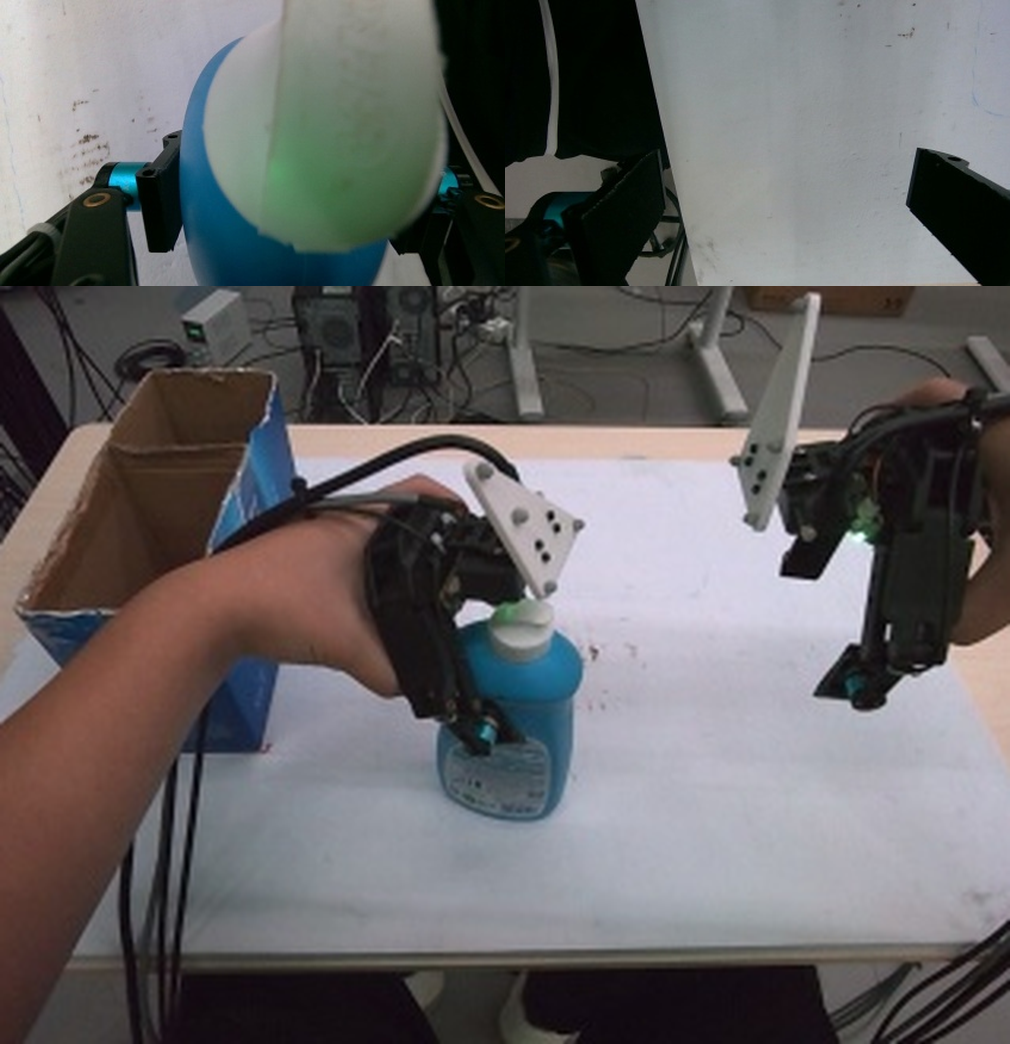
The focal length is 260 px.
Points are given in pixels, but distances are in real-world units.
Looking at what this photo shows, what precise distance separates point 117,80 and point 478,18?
0.36 meters

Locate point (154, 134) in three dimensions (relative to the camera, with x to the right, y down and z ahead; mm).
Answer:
(-84, -7, 223)

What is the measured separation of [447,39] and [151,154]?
337 millimetres

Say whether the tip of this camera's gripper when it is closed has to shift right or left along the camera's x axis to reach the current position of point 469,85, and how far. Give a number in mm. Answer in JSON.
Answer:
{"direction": "right", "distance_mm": 228}

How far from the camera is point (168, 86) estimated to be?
0.23 meters

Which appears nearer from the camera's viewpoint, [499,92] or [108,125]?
[108,125]

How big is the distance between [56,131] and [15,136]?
0.03 meters

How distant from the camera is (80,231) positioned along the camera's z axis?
0.06 m

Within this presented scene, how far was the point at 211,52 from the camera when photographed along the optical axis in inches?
9.51

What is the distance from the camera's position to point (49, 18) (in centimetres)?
24.2

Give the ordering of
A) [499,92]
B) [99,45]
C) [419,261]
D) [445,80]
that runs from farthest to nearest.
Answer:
[445,80] → [499,92] → [99,45] → [419,261]

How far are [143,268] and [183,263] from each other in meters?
0.03

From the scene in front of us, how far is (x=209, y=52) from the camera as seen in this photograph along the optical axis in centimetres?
24.2

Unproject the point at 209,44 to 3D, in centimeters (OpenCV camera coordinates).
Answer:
(-4.0, -9.2, 24.3)

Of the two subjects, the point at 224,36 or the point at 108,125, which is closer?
the point at 108,125

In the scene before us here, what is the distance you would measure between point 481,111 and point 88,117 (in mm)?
394

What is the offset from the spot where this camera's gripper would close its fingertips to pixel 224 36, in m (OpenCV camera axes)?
(-0.036, -0.108, 0.133)

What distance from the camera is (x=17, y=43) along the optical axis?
0.23m

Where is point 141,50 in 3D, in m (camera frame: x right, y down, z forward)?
(-0.103, -0.085, 0.239)

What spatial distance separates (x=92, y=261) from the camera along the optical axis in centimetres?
5.3

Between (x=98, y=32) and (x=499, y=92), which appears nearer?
(x=98, y=32)

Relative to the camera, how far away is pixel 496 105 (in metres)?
0.27

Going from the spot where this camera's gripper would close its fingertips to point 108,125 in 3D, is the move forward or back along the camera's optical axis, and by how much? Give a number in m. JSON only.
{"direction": "forward", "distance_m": 0.111}

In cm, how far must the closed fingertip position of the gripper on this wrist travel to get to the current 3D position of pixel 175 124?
13.9

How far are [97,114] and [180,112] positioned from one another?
7.3 centimetres

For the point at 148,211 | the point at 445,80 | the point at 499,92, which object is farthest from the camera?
the point at 445,80

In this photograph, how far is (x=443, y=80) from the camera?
30.2 centimetres
